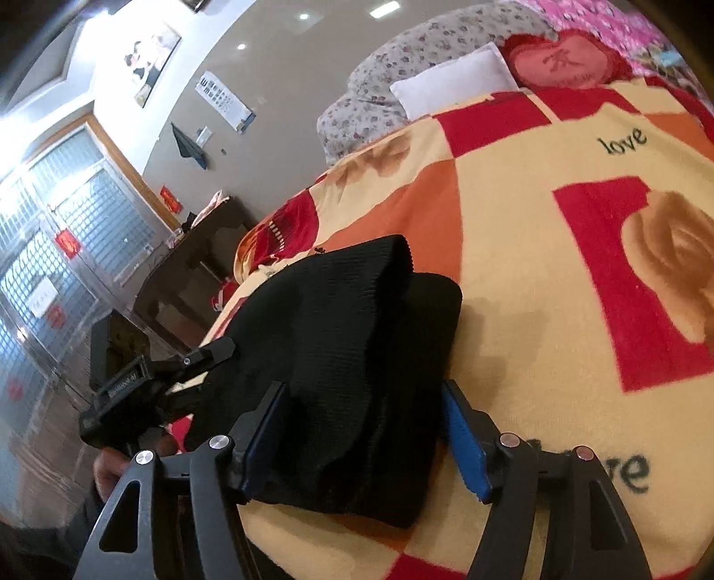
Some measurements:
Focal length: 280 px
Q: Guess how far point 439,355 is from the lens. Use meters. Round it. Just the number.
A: 0.12
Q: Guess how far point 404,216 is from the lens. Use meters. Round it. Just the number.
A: 0.25
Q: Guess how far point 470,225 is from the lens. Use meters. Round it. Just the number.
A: 0.19
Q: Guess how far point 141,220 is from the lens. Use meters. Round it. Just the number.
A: 1.79
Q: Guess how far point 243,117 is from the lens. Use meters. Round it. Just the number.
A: 1.23
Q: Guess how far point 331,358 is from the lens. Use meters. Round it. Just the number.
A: 0.11
